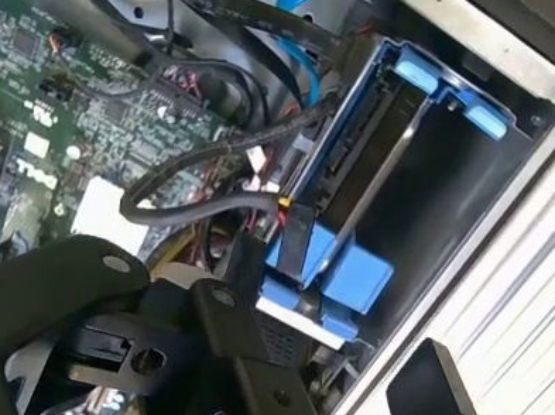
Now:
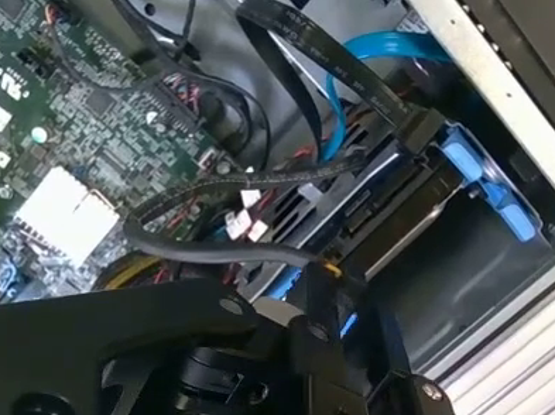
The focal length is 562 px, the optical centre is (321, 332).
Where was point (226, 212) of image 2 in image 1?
[242, 181]
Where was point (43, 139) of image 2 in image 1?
[77, 155]
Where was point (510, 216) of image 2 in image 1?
[477, 118]
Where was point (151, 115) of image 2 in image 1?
[162, 109]
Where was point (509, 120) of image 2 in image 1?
[444, 24]
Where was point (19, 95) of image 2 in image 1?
[50, 122]
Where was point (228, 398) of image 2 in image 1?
moved
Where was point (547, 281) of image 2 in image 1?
[529, 173]
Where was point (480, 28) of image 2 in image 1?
out of view
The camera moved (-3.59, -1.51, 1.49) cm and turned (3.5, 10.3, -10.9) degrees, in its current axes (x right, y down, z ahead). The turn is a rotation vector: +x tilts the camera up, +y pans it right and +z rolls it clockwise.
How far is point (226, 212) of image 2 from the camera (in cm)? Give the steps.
Match in image 1: (242, 181)
Lens distortion: small
Without the rotation = (242, 181) rotated by (-3.5, -10.3, 10.9) degrees = (166, 190)
Parallax in x = 166 - 226 = -60 px
Pixels from centre = 166 - 321 = -155 px
Depth = (focal length * move right - pixels from centre * move ahead) / parallax = (562 * (-3.59) - (-155) * 1.49) / (-60) = (-2017.58 - (-230.95)) / (-60) = -1786.63 / (-60) = 29.8 cm
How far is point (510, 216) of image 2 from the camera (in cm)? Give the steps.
Match in image 1: (477, 118)
Lens distortion: small
Without the rotation = (477, 118) rotated by (-3.5, -10.3, 10.9) degrees = (403, 185)
Parallax in x = 403 - 510 = -107 px
Pixels from centre = 403 - 321 = 82 px
Depth = (focal length * move right - pixels from centre * move ahead) / parallax = (562 * (-3.59) - 82 * 1.49) / (-107) = (-2017.58 - 122.18) / (-107) = -2139.76 / (-107) = 20.0 cm
